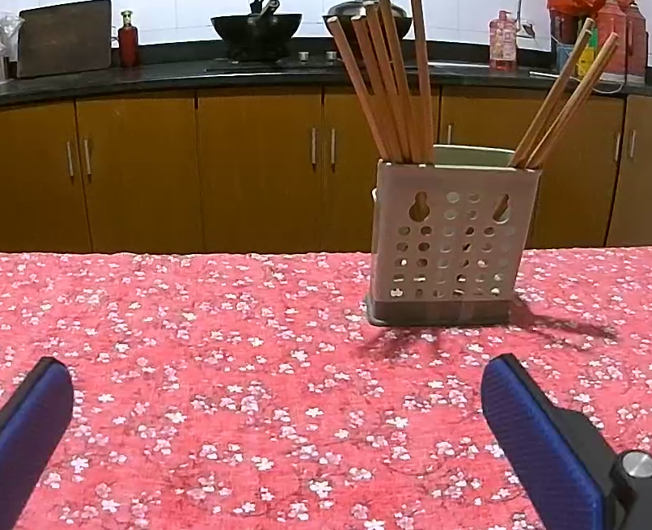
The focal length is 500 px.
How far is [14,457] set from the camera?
0.075 meters

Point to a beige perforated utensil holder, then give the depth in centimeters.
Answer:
[451, 246], 39.3 centimeters

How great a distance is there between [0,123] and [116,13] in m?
0.720

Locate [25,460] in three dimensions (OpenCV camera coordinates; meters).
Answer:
(-0.057, 0.040, 0.079)

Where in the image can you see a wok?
(257,27)

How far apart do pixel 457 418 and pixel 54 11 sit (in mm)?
2040

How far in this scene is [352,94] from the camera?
1.427 metres

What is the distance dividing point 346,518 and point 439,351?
0.585 ft

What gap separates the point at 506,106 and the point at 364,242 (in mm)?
661

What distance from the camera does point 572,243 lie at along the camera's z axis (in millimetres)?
1779

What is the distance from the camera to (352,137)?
1.478m

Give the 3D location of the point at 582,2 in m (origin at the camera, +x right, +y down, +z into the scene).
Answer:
(1.133, -1.084, 1.715)

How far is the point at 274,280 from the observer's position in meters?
0.489

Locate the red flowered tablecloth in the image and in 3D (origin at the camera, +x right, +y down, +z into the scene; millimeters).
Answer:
[249, 425], at (-48, 104, 308)

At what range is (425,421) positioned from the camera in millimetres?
316

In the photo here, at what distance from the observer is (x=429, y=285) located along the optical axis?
1.343ft

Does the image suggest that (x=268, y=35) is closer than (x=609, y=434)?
No

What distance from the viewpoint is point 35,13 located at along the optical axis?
5.120ft

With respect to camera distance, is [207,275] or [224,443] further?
[207,275]

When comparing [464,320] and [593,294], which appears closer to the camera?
[464,320]
